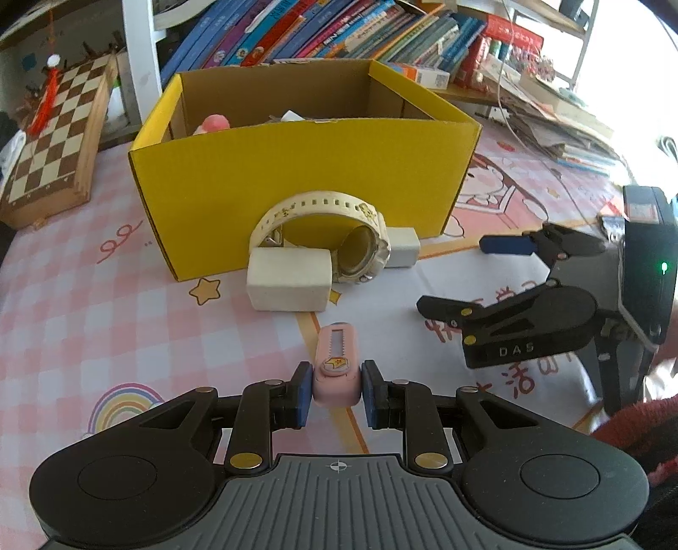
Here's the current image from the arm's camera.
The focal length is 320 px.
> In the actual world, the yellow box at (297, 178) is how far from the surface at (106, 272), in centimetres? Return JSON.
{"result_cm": 19.4}
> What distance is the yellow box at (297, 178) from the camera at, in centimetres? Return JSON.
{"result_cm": 19.0}
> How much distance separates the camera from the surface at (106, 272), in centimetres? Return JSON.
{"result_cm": 22.8}
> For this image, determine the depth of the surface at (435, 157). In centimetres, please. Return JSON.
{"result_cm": 20.7}
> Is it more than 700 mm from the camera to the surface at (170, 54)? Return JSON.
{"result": false}
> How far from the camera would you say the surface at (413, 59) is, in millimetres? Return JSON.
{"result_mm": 496}
